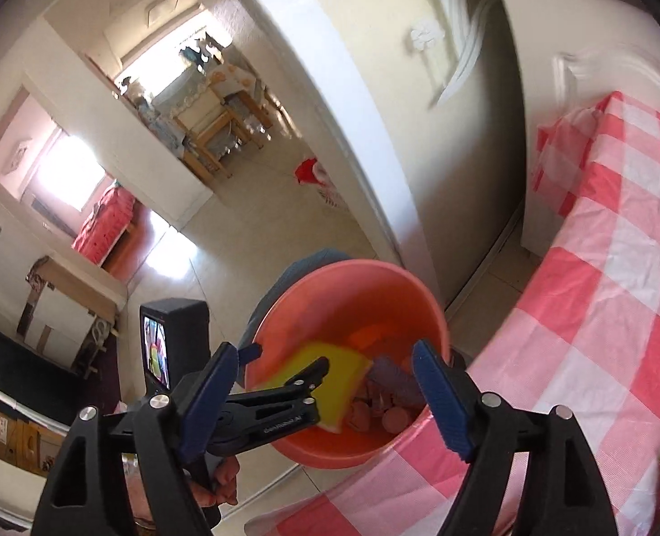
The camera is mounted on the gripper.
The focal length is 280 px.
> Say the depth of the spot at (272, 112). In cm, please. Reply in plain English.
The spot at (272, 112) appears at a camera distance of 234.9 cm.
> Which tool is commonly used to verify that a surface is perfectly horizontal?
A spirit level.
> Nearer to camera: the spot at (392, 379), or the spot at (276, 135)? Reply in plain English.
Of the spot at (392, 379) and the spot at (276, 135), nearest the camera position is the spot at (392, 379).
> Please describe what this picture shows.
The picture shows an indoor scene in which black gripper jaws frame an orange container holding a yellow item and other objects, with a hand-held device bearing a small screen beside it, a red-and-white checked cloth on the right, and further rooms in the background.
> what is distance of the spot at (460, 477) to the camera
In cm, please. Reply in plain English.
The distance between the lens and the spot at (460, 477) is 10.8 cm.
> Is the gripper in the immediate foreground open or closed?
It is open.
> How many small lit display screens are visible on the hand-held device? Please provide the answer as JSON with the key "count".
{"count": 1}
